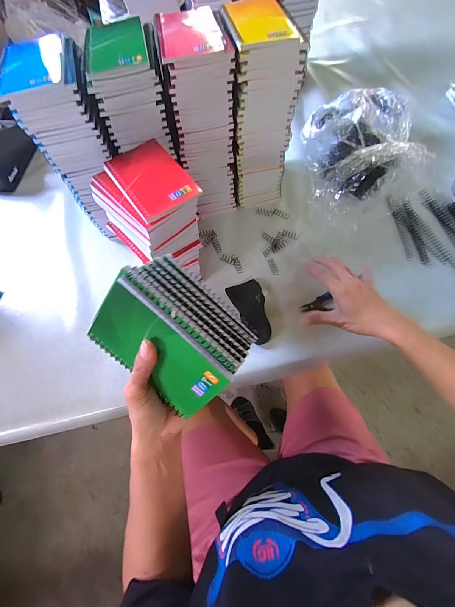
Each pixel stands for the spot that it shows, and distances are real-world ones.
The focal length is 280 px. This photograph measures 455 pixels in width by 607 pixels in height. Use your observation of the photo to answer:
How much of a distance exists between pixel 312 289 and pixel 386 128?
0.399 m

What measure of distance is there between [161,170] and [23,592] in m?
1.351

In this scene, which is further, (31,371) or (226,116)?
(31,371)

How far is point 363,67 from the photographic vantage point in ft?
2.534

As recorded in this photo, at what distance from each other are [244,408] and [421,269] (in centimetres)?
72.5

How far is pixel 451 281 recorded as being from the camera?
50.5 cm

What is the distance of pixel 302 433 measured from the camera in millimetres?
556

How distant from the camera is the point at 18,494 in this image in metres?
1.075

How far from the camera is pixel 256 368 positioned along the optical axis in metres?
0.463

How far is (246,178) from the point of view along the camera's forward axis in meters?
0.546

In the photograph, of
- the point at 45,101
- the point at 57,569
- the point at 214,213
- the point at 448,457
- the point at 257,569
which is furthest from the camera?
the point at 448,457

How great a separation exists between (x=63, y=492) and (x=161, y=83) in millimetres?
1296

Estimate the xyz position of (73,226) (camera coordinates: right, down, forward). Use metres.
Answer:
(-0.328, -0.164, 0.603)

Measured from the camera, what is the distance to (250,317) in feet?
1.583

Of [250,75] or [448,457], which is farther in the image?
[448,457]

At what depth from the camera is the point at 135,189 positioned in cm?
36.1

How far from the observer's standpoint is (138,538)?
11.62 inches

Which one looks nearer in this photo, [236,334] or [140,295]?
[140,295]

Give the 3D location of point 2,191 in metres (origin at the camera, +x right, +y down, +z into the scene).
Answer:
(-0.517, -0.257, 0.650)

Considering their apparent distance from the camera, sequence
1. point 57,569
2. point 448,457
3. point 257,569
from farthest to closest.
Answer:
point 448,457, point 57,569, point 257,569

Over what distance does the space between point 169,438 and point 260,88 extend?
0.476 metres

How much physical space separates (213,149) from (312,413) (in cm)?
52.8

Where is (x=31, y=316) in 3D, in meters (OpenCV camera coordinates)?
(-0.367, 0.024, 0.531)
